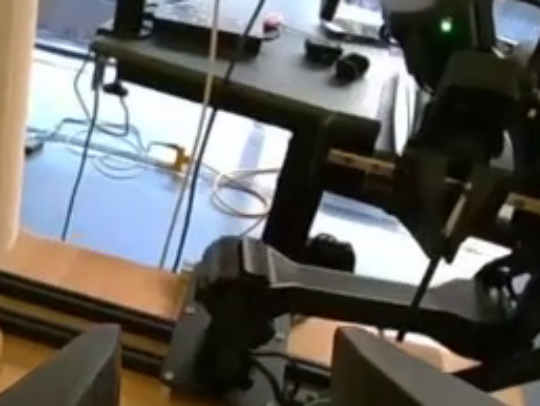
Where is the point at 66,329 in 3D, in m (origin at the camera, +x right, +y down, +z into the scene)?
(-0.220, 0.136, 0.705)

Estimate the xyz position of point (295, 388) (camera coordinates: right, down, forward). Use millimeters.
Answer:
(24, 195, 720)

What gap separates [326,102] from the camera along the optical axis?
1.06m

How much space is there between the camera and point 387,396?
8.6 cm

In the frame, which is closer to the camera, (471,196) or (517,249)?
(471,196)

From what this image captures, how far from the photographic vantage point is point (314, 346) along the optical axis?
808 mm

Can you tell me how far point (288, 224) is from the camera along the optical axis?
1.14m

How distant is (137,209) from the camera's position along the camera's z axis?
2.41m

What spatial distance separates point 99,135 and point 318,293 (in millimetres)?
2301

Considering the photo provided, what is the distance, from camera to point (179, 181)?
2651 mm

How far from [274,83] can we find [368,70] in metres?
0.21

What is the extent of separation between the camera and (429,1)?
525mm

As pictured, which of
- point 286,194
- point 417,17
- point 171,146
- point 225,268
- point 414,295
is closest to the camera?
point 417,17

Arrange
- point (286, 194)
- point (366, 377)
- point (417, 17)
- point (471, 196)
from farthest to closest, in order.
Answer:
point (286, 194)
point (417, 17)
point (471, 196)
point (366, 377)

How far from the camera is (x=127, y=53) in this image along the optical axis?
106.6 cm

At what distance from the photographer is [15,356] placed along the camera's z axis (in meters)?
0.66

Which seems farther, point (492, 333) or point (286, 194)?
point (286, 194)

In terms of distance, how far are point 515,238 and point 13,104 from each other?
37.7 cm

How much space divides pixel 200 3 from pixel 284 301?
717mm

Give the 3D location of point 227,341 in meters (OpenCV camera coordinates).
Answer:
(-0.043, 0.135, 0.659)

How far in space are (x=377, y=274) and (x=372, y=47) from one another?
1.24 m

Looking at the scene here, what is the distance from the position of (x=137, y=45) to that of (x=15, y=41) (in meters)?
0.67

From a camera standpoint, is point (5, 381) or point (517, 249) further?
point (5, 381)
